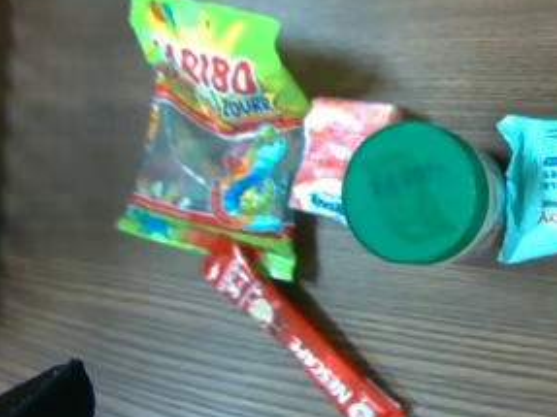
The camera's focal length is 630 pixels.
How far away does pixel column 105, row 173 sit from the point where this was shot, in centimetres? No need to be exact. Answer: 49
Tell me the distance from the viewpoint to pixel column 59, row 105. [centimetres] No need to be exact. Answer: 53
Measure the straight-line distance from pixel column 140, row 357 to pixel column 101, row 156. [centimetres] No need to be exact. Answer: 15
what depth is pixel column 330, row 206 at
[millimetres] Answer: 354
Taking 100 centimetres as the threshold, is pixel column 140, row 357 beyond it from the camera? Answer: No
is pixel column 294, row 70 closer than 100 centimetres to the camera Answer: Yes
